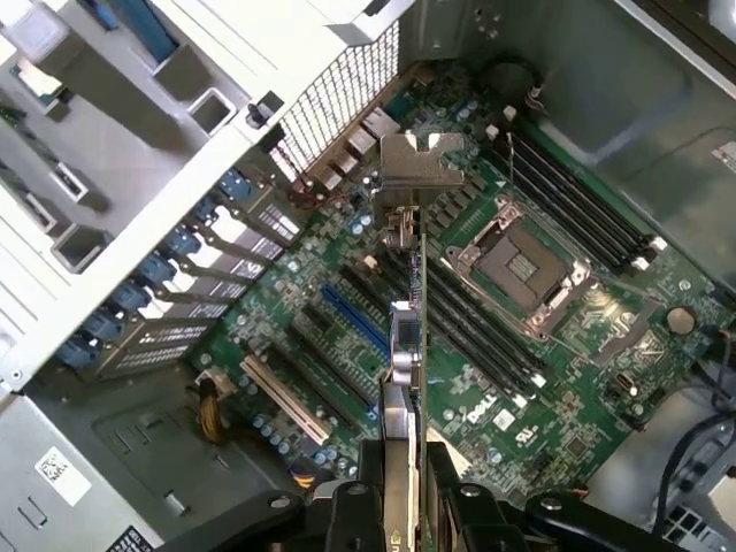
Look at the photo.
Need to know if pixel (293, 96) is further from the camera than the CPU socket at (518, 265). No.
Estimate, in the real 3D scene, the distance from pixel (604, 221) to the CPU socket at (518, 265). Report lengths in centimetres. Close to 7.4 centimetres.
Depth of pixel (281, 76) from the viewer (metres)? The camera is 0.211 metres from pixel (281, 76).
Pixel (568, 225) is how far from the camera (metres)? Looks like 0.345 metres.
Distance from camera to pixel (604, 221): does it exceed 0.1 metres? Yes.
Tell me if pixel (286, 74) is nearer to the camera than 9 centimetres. No.
